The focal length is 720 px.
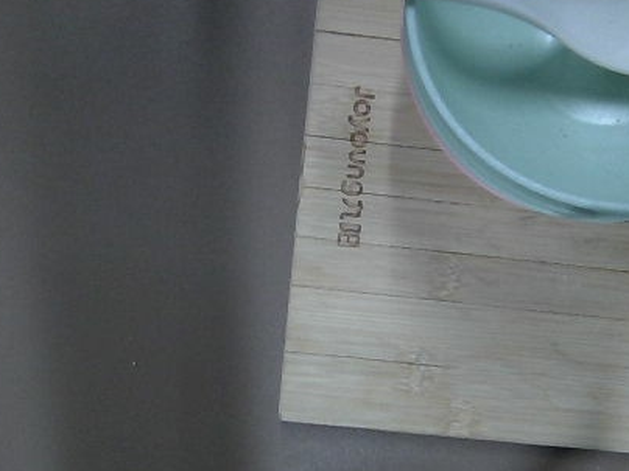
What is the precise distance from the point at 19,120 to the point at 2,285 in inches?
3.00

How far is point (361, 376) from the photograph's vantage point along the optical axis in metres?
0.328

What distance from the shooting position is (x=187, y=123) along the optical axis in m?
0.331

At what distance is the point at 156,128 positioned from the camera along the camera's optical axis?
0.332 meters

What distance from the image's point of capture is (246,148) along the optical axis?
0.331 m

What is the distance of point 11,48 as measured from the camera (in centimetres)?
33.3

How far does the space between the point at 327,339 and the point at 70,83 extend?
0.162 metres

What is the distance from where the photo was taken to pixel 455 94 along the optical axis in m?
0.236

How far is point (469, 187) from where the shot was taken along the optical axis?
0.316 m

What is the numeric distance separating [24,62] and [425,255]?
0.198 metres

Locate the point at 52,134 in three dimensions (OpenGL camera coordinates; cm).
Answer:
(-11.7, 4.5, -33.6)

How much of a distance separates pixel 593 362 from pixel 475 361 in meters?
0.055

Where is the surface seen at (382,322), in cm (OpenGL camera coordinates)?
(3.1, -4.0, -32.5)

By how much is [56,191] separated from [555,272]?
0.229 metres

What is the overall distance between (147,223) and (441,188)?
0.135 m

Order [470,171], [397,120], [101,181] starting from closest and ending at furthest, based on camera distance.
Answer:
[470,171], [397,120], [101,181]

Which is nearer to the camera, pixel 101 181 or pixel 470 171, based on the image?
pixel 470 171

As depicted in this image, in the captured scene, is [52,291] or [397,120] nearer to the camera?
[397,120]

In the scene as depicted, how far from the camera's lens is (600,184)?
9.03 inches

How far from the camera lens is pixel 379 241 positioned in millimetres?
321

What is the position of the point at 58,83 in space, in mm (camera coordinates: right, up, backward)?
(-114, 68, -333)

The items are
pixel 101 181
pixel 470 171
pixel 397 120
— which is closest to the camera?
pixel 470 171

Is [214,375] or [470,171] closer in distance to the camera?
[470,171]
